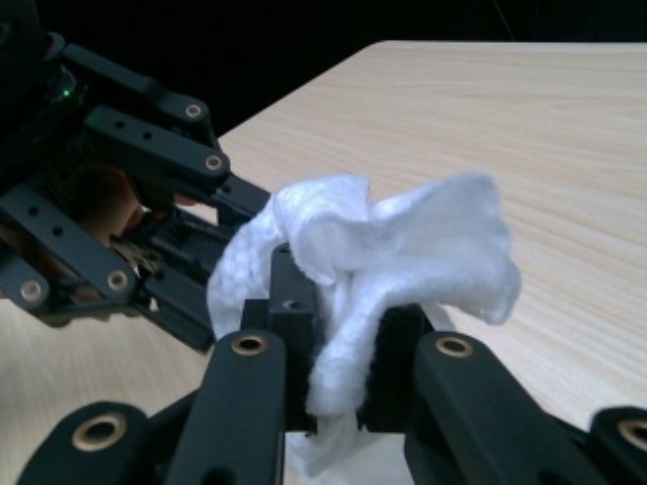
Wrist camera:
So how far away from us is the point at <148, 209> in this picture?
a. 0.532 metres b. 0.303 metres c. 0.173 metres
c. 0.173 metres
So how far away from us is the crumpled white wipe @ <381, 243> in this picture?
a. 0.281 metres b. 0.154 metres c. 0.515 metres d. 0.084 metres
d. 0.084 metres
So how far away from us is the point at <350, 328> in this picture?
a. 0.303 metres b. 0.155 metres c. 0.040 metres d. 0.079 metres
d. 0.079 metres
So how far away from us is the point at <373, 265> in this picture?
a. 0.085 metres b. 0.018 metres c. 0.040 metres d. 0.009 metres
a. 0.085 metres
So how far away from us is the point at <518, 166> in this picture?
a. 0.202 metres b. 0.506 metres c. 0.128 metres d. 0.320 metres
d. 0.320 metres
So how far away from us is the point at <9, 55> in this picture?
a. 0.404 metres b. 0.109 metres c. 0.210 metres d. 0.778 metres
b. 0.109 metres
